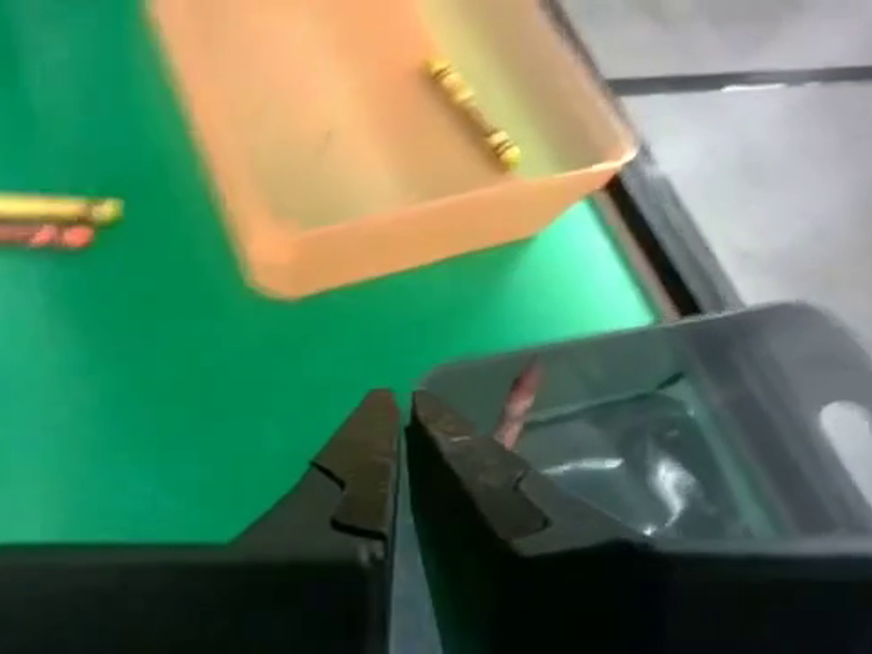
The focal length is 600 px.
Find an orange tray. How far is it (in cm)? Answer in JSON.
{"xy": [378, 135], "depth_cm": 33.2}
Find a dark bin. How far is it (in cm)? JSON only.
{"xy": [671, 453], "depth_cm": 28.1}
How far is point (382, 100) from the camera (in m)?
0.345
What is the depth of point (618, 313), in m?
0.317
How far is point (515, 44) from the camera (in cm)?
33.1
